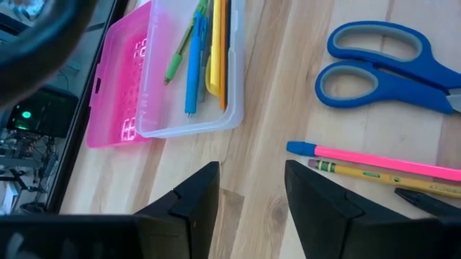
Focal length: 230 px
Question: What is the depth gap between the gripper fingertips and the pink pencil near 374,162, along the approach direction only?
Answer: 5.0 centimeters.

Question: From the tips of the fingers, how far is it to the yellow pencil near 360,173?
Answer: The gap is 10.1 centimeters.

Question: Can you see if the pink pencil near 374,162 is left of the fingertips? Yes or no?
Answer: No.

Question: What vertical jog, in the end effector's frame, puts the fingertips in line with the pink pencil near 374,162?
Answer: The gripper should go 2.1 centimeters down.

